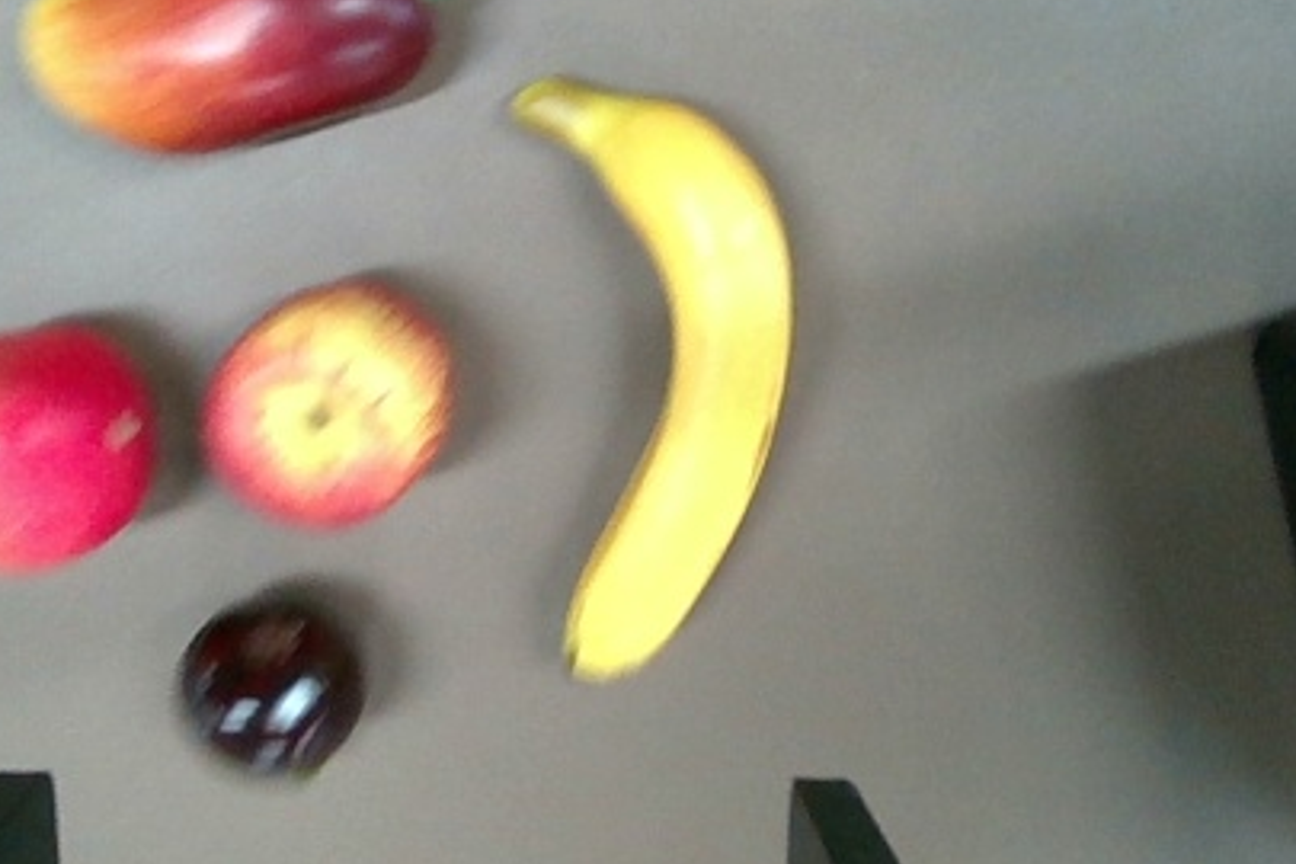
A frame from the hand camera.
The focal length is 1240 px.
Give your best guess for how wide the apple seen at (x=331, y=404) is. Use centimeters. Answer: Width-wise, the apple seen at (x=331, y=404) comes in at 7.9cm.
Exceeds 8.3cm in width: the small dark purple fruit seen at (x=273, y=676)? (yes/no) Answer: no
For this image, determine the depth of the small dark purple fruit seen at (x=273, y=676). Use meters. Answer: From the lens, the small dark purple fruit seen at (x=273, y=676) is about 0.392m away.
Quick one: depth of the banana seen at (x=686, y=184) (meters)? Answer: The depth of the banana seen at (x=686, y=184) is 0.362m.
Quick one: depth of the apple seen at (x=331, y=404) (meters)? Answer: Along the camera's viewing axis, the apple seen at (x=331, y=404) is 0.356m out.
